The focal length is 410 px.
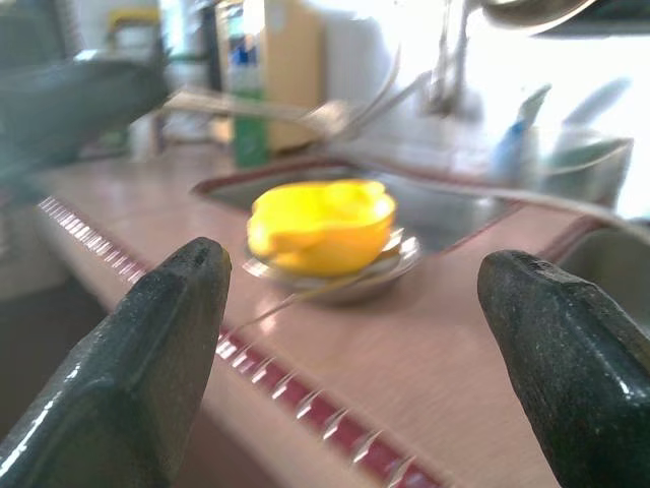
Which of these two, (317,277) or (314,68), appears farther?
(314,68)

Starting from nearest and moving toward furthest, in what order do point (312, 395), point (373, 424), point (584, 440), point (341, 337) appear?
1. point (584, 440)
2. point (373, 424)
3. point (312, 395)
4. point (341, 337)

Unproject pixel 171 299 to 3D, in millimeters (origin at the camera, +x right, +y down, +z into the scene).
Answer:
(-26, 10, 68)

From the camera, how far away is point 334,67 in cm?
85.2

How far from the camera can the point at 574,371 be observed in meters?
0.064

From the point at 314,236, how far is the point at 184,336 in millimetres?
208

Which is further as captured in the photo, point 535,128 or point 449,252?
point 535,128

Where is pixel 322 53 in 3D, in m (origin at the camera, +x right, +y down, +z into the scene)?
(-0.005, -0.364, 0.816)

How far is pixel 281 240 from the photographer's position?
0.279 metres

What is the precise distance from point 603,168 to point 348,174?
407mm

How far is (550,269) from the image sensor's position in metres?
0.080

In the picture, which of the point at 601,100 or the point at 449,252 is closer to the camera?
the point at 449,252

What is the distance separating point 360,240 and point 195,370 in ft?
0.708

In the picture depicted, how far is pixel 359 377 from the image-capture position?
0.736 feet

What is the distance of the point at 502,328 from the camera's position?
3.47 inches

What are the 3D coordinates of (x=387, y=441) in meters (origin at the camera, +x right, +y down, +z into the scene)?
(0.029, 0.094, 0.187)

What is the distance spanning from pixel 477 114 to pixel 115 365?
2.356 ft

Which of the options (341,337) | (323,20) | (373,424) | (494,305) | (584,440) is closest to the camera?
(584,440)

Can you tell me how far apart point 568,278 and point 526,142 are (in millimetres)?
571

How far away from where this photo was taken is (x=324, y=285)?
293 mm

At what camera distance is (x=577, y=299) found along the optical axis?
0.223 feet

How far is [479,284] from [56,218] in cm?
59.6

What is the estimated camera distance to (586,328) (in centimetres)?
6.3
